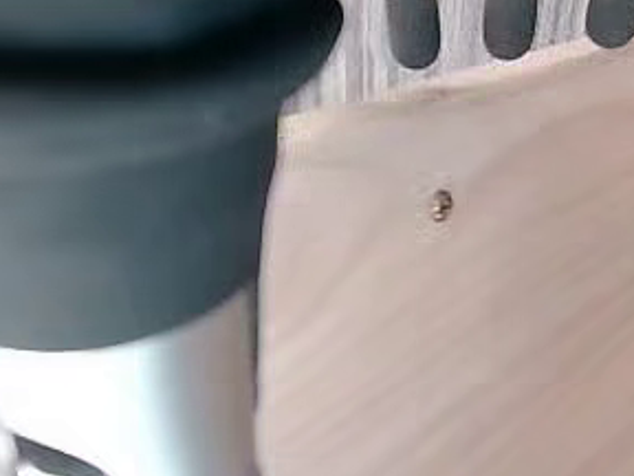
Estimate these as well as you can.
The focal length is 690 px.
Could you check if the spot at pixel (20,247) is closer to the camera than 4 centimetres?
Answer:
no
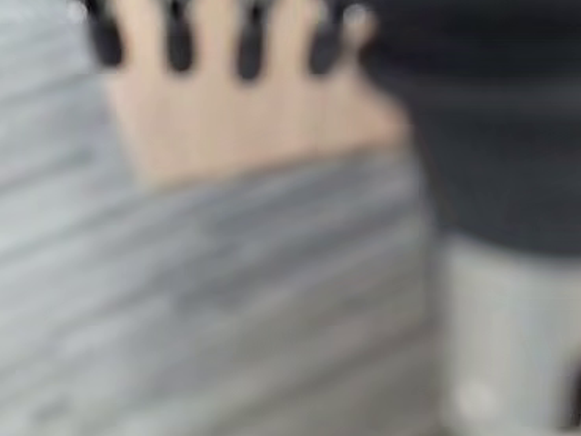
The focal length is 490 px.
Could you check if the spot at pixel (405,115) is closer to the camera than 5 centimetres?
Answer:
no
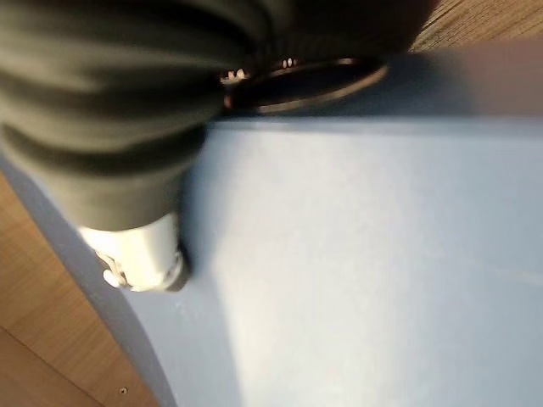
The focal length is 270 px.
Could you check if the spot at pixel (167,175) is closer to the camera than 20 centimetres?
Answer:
yes
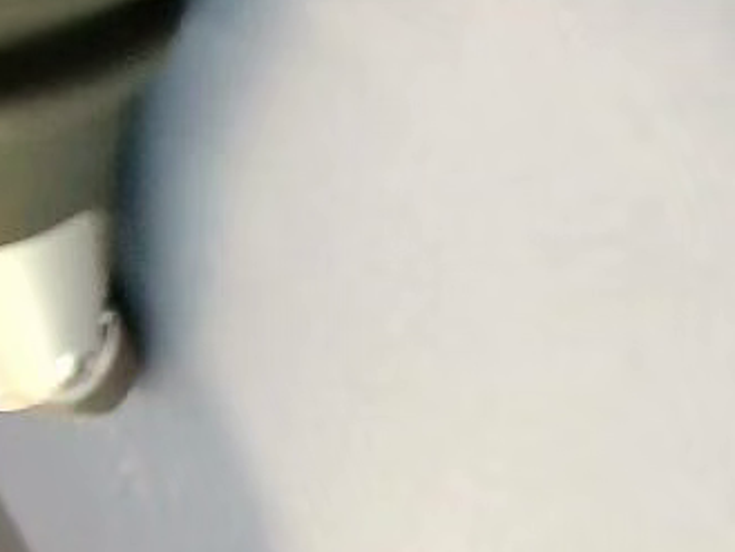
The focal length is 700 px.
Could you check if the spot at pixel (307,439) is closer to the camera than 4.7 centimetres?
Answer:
no
